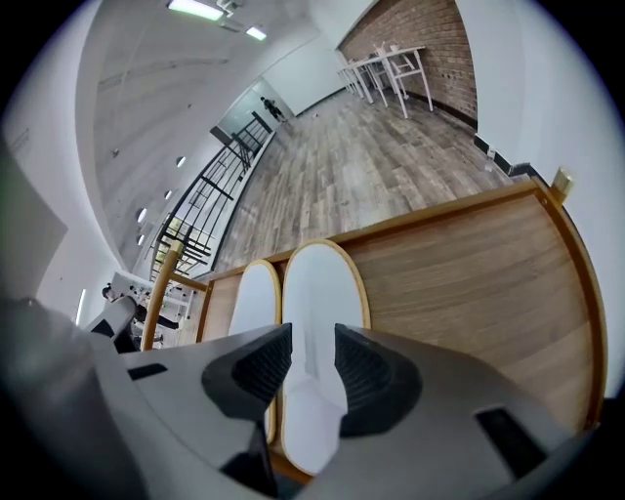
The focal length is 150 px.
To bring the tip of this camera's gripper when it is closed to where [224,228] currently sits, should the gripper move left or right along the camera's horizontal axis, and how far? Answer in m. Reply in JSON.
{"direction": "left", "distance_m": 1.645}

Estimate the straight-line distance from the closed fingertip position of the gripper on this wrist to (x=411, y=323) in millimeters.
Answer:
94

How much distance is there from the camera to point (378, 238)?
153 mm

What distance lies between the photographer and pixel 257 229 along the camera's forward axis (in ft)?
6.050

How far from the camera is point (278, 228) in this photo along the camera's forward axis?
60.97 inches

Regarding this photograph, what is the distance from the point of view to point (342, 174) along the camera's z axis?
132.9 centimetres

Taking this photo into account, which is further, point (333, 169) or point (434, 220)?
point (333, 169)

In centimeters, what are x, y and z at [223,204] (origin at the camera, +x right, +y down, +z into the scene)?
(-184.8, -106.6, 277.1)

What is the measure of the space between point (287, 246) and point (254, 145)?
482.7cm

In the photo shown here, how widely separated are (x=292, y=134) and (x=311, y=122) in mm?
603

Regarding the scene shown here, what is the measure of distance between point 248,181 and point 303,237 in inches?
122.04

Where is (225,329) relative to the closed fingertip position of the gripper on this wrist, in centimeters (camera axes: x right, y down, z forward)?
(-15.9, 9.2, 14.0)

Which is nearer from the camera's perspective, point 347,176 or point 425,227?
point 425,227

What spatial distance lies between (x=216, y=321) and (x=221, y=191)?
3.320 meters

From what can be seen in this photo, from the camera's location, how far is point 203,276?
91.65 inches

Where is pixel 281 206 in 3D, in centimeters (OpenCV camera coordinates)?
(-35.3, -58.8, 172.6)

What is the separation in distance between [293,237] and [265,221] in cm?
69.9

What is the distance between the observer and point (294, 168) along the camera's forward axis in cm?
204.8

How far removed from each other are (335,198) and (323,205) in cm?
12.1

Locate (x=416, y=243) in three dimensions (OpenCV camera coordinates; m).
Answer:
(0.104, -0.011, 0.128)

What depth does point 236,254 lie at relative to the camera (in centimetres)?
191.2

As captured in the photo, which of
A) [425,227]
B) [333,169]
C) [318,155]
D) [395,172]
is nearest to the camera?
[425,227]

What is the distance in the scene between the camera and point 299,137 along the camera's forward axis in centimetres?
276.4

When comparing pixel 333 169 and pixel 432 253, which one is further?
pixel 333 169

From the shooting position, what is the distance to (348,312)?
0.455 feet

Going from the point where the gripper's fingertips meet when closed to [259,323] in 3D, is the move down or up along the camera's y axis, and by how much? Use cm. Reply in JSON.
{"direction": "down", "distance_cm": 4.1}

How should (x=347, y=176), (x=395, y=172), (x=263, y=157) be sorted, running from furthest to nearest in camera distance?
(x=263, y=157) → (x=347, y=176) → (x=395, y=172)
